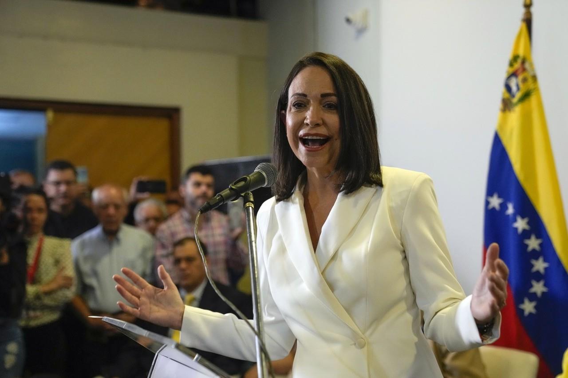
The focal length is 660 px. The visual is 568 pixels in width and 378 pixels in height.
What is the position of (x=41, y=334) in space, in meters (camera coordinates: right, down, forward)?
(-1.48, 0.89, 4.05)

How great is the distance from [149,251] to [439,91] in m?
2.20

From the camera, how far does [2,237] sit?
381cm

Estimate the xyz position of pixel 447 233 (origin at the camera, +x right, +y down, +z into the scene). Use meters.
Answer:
(1.02, 0.28, 4.16)

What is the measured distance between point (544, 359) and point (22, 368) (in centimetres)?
282

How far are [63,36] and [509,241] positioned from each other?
4.59 m

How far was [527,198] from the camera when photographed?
324 centimetres

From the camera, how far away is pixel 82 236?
4.52 metres

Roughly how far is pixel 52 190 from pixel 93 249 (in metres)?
0.61

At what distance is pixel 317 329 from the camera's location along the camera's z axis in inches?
61.0

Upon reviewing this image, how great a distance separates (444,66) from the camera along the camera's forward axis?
4.11 meters

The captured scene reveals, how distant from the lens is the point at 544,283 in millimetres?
3154

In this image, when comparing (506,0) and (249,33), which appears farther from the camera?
(249,33)

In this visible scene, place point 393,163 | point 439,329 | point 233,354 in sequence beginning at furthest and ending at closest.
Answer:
1. point 393,163
2. point 233,354
3. point 439,329

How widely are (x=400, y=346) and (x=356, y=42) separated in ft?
13.2

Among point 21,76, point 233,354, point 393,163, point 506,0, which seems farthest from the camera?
point 21,76

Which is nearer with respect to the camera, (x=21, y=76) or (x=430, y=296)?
(x=430, y=296)

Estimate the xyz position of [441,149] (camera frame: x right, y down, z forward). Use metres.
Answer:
(0.99, -0.25, 4.16)

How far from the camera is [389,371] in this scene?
1.49 meters

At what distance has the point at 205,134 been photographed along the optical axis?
6.74 meters

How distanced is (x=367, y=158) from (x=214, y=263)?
3.02 metres

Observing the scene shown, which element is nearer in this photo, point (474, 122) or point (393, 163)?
point (474, 122)

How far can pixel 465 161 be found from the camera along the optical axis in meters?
3.96
